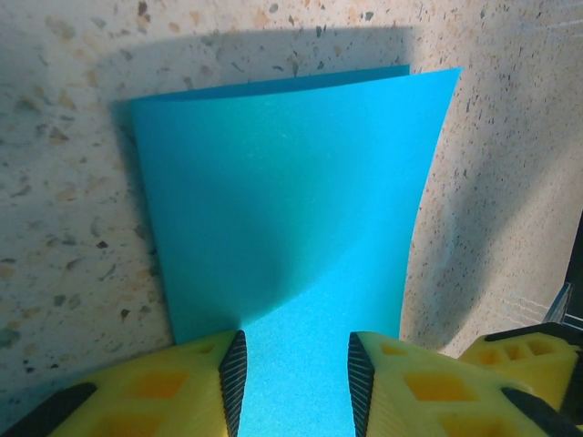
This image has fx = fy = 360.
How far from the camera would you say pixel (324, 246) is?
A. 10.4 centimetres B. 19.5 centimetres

A.

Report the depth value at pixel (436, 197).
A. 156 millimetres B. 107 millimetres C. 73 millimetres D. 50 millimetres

A.

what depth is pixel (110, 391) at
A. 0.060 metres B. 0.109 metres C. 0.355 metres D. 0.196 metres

A.

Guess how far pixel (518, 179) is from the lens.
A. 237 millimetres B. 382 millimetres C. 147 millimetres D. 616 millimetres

A.

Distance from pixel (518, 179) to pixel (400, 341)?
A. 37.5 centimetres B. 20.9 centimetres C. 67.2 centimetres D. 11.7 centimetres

B.

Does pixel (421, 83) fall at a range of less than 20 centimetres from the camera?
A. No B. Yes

B.

